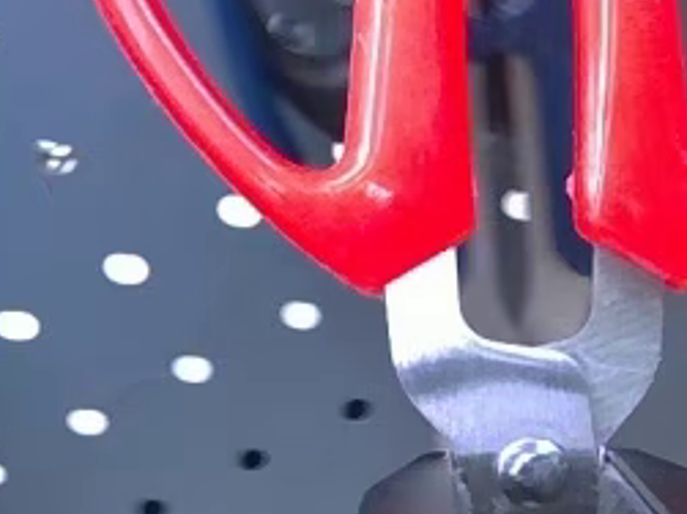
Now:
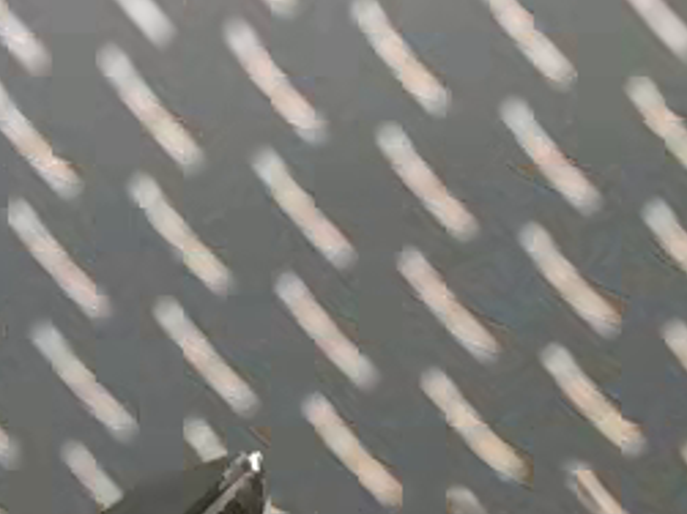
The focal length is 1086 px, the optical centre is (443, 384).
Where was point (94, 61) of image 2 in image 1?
out of view
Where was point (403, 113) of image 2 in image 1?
out of view
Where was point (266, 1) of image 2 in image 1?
out of view
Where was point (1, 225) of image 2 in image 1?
out of view
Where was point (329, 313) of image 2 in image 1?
out of view
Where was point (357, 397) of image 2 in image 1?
out of view
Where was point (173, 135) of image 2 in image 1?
out of view
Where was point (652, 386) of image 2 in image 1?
out of view
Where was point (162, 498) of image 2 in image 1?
on the gripper
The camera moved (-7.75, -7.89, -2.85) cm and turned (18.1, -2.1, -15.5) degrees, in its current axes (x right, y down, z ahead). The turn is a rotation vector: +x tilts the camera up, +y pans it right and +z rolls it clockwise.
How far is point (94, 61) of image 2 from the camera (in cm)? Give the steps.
Match in image 1: out of view, so can't triangulate
Estimated depth ≈ 19.6 cm
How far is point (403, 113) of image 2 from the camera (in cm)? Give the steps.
Match in image 1: out of view, so can't triangulate
Estimated depth ≈ 19.6 cm
